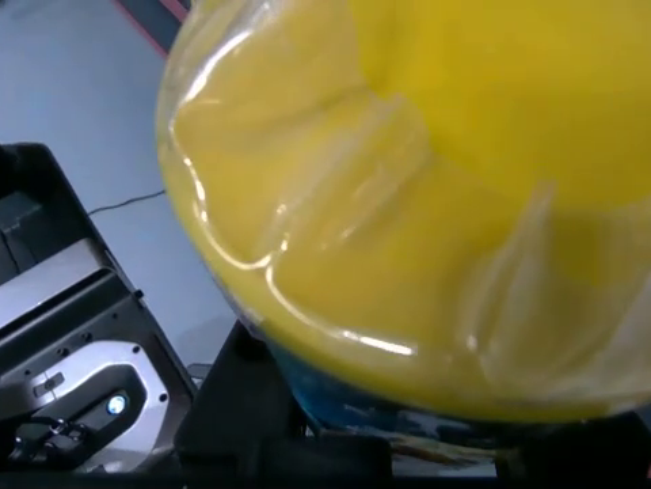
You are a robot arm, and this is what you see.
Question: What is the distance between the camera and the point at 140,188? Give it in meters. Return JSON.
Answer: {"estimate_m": 1.67}

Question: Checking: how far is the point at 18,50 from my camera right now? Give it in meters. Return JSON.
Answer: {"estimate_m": 2.29}

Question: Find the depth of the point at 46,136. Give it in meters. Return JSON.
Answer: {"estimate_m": 1.94}

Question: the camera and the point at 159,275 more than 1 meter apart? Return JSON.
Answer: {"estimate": true}

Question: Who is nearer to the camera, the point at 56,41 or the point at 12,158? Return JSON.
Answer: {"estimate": "point at 12,158"}

